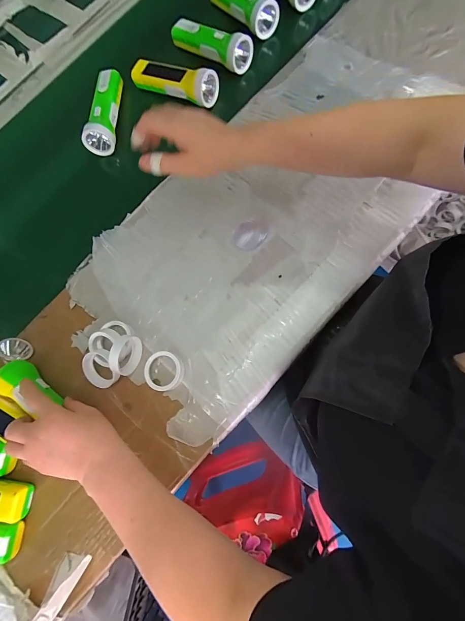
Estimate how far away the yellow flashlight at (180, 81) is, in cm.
49.4
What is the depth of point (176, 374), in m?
0.402
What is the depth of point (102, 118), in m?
0.480
